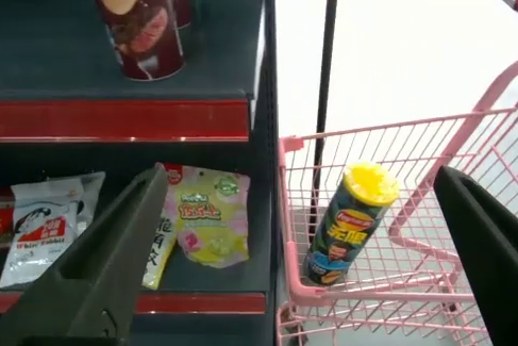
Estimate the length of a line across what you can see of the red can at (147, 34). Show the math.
Real span ~ 6.2 cm
Opposite edges: (111, 41), (176, 29)
Span in pixels = sqrt((176 - 111)**2 + (41 - 29)**2) = 66 px
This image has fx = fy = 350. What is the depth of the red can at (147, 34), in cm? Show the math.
Depth = focal length * real span / span in pixels = 350 * 6.2 / 66 = 32.9 cm
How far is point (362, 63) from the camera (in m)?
2.35
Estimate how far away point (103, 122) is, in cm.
34.9
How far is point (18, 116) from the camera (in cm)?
34.9
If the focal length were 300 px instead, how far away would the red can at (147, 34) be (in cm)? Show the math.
Depth = focal length * real span / span in pixels = 300 * 6.2 / 66 = 28.2 cm
